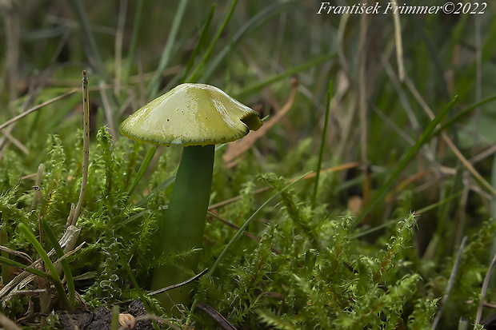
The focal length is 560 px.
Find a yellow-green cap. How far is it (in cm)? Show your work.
Pixel: (191, 117)
Endpoints: (121, 124), (257, 114)
Size in the image = √((257 − 121)² + (124 − 114)²) = 136 px
Real size ≈ 2.9 cm
Depth = focal length × real size / size in the image = 560 × 2.9 / 136 = 11.9 cm
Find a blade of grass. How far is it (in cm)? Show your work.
Pixel: (407, 160)
Endpoints: (353, 227), (457, 96)
Size in the image = √((457 − 353)² + (227 − 96)²) = 167 px
Real size ≈ 4.4 cm
Depth = focal length × real size / size in the image = 560 × 4.4 / 167 = 14.8 cm
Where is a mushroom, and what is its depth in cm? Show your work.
Pixel: (194, 169)
Endpoints: (170, 305), (198, 85)
Size in the image = √((198 − 170)² + (305 − 85)²) = 222 px
Real size ≈ 4.9 cm
Depth = focal length × real size / size in the image = 560 × 4.9 / 222 = 12.4 cm
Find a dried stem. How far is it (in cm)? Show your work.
Pixel: (83, 149)
Endpoints: (75, 224), (85, 70)
Size in the image = √((85 − 75)² + (224 − 70)²) = 154 px
Real size ≈ 3.4 cm
Depth = focal length × real size / size in the image = 560 × 3.4 / 154 = 12.4 cm
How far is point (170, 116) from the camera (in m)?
0.118
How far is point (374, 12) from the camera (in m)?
0.205
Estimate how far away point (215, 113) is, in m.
0.119
